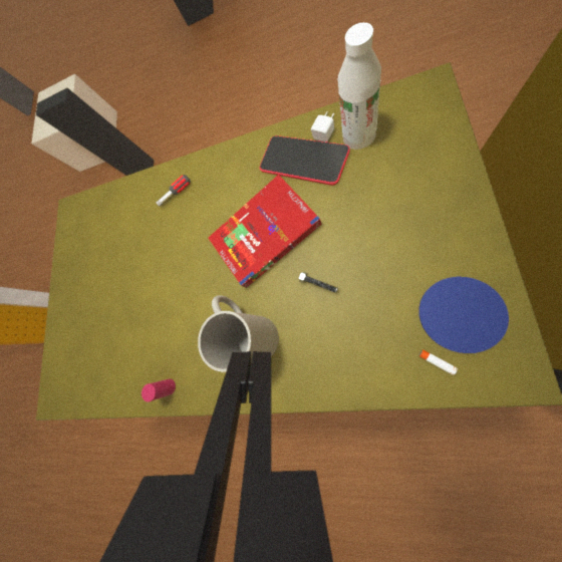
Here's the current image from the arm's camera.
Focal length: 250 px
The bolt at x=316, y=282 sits 398 mm from the camera.
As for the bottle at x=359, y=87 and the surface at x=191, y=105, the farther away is the surface at x=191, y=105.
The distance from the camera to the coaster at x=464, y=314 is 339 mm.
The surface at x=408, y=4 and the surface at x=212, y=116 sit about 1127 mm from each other.
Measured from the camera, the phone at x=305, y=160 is 450 mm away.
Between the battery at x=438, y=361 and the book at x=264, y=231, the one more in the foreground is the battery.
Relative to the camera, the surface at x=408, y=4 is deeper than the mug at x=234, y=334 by 820 mm.
